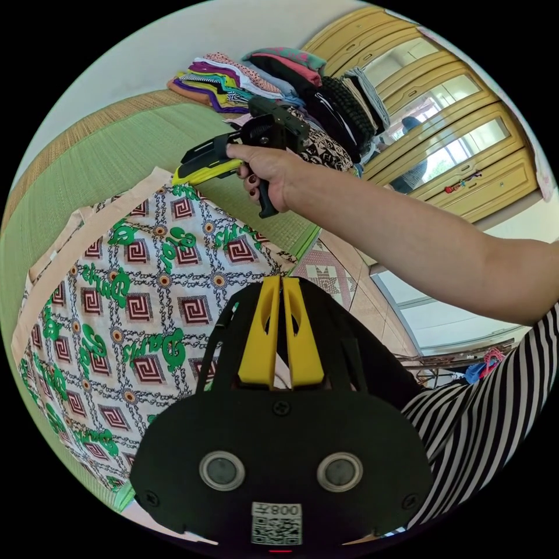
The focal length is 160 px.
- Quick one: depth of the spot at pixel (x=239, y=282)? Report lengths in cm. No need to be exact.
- It's roughly 40 cm from the lens.
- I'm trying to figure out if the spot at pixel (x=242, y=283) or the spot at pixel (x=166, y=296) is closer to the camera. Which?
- The closer one is the spot at pixel (x=166, y=296).
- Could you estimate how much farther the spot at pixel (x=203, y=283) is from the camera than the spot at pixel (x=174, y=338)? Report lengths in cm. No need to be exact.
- 7 cm behind.
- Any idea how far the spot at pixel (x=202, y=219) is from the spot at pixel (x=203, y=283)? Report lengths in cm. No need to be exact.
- Estimated: 20 cm.
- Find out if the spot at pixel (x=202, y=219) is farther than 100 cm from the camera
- No
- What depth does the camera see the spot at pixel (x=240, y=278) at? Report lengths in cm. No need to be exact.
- Close to 41 cm.
